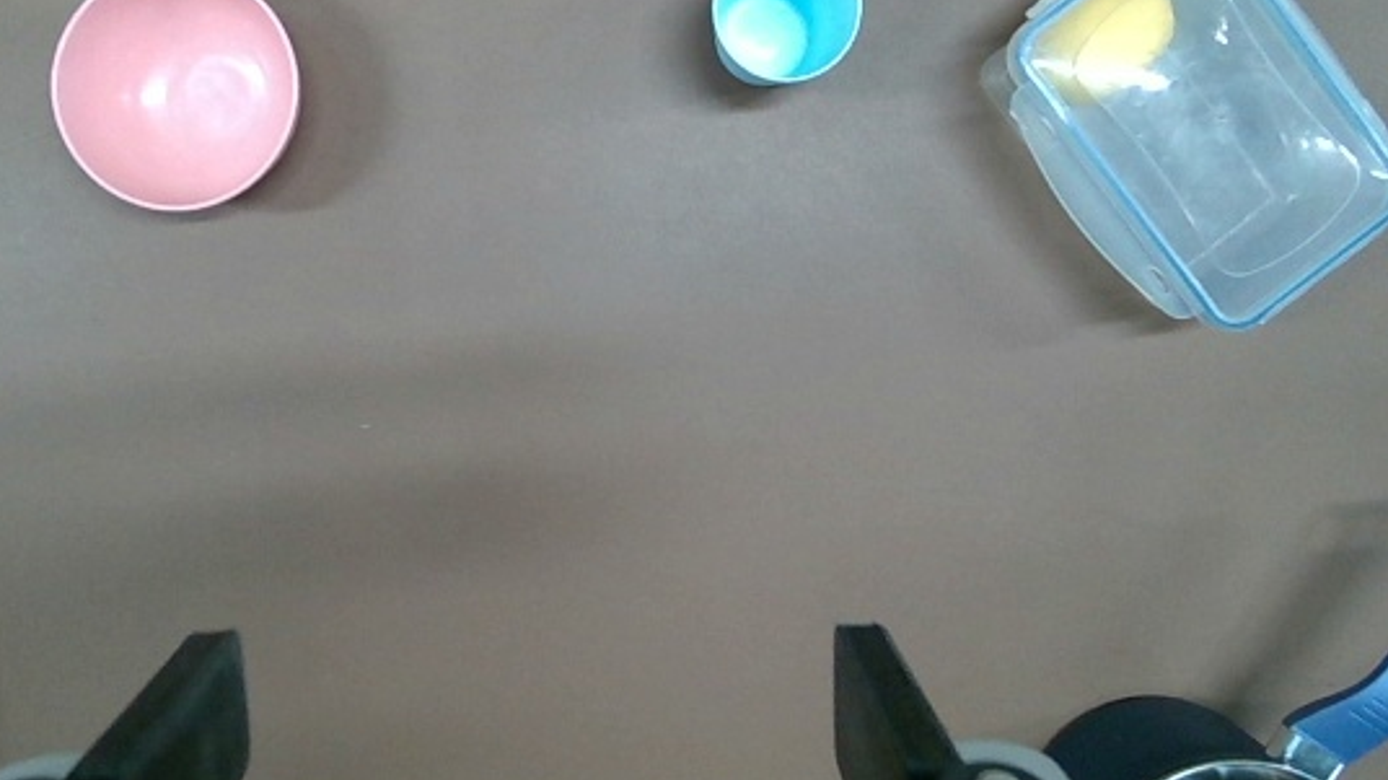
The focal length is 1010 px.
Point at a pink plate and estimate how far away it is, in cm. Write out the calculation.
Position in the image: (174, 71)
Edges: (53, 86), (299, 86)
Size in the image = 299 - 53 = 246 px
Physical size ≈ 13.6 cm
Depth = focal length · physical size / size in the image = 1010 · 13.6 / 246 = 55.8 cm
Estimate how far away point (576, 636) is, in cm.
61.0
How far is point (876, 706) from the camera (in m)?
0.124
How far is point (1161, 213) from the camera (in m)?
0.564
